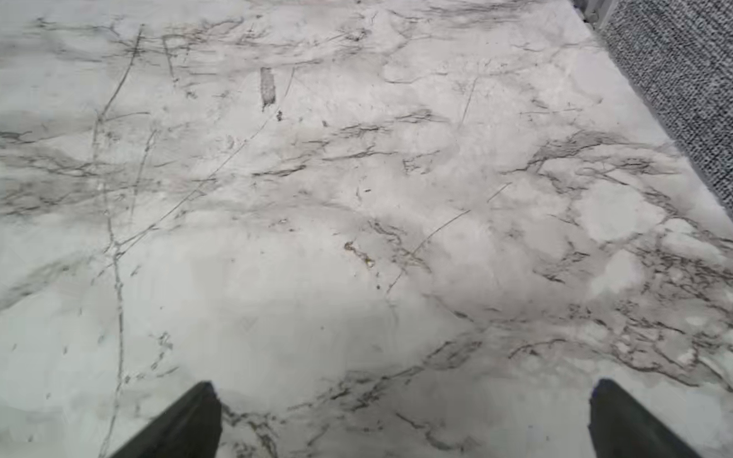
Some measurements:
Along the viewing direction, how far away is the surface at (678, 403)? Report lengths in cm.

15.8cm

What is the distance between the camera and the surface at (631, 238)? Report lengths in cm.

20.5cm

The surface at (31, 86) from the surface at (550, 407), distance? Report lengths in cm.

35.9cm

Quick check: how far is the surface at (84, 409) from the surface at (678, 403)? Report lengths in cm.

24.7cm

